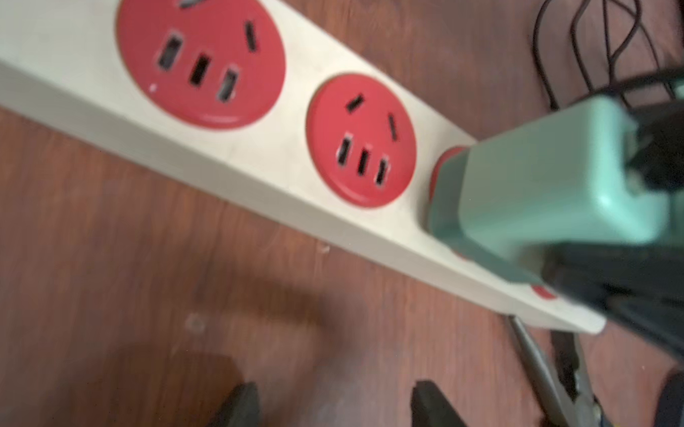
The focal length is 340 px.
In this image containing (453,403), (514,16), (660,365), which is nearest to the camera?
(453,403)

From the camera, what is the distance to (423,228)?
108 mm

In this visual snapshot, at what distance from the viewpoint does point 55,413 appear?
0.074 meters

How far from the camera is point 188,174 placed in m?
0.088

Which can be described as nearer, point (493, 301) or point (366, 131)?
point (366, 131)

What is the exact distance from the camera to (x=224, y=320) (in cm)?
9.3

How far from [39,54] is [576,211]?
0.396ft

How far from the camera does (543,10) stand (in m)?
0.201

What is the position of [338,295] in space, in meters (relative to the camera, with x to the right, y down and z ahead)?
(-0.001, 0.025, 0.110)

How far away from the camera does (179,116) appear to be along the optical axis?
3.06 inches

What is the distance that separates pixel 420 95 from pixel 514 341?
0.359ft

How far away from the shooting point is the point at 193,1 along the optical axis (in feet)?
0.269

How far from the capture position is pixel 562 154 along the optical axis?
83 mm

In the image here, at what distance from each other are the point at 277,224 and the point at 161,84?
46mm

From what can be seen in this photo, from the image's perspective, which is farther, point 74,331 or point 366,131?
point 366,131

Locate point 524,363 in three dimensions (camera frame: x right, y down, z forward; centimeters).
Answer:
(8.1, 6.2, 15.5)

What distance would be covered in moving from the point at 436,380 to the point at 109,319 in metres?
0.107

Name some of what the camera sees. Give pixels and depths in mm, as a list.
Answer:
- mint-green plug (542, 183): 84 mm
